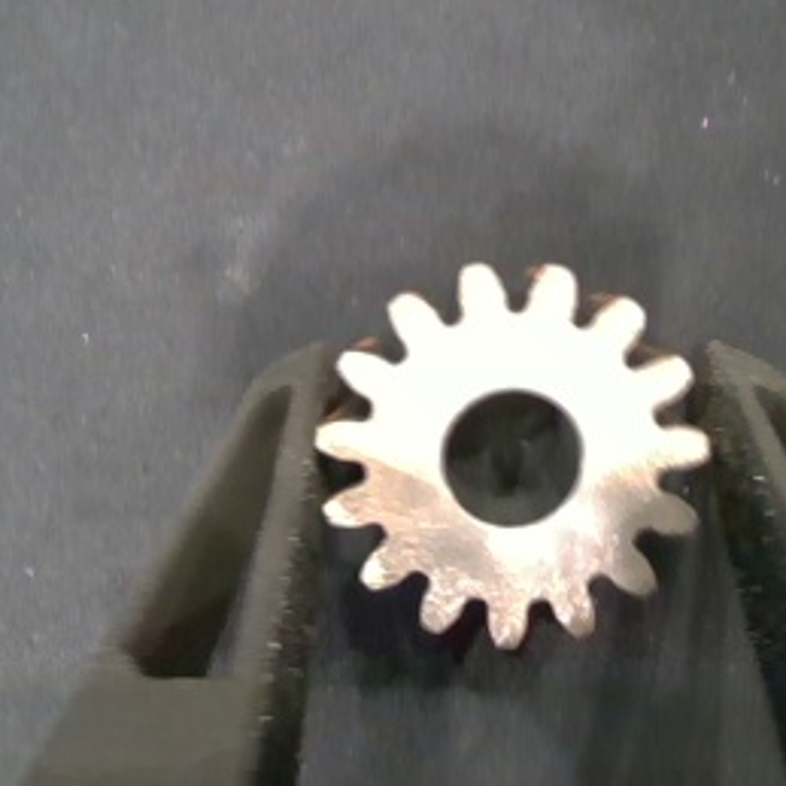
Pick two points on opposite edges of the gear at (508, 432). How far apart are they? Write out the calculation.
Actual span ≈ 3.8 cm
Endpoints: (479, 264), (537, 599)
Span in the image = √((537 - 479)² + (599 - 264)²) = 340 px
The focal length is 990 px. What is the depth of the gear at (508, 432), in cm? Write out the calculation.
Depth = focal length · actual span / span in the image = 990 · 3.8 / 340 = 11.1 cm
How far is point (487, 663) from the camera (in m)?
0.134
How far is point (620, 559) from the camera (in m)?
0.111
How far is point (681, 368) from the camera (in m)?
0.110
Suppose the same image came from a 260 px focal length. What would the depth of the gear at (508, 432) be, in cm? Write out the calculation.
Depth = focal length · actual span / span in the image = 260 · 3.8 / 340 = 2.9 cm
